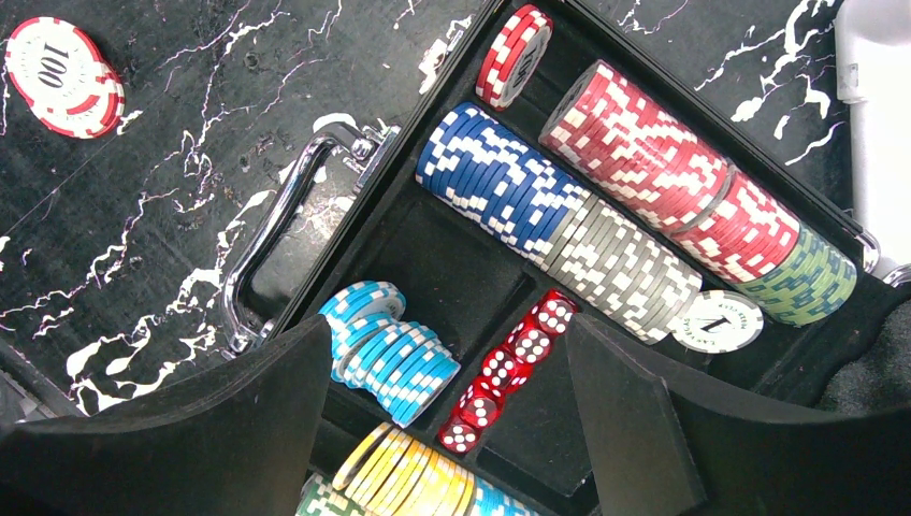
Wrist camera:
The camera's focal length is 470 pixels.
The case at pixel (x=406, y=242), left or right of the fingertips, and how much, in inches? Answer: 0.8 inches left.
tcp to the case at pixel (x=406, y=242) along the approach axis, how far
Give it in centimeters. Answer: Roughly 7.1 centimeters.
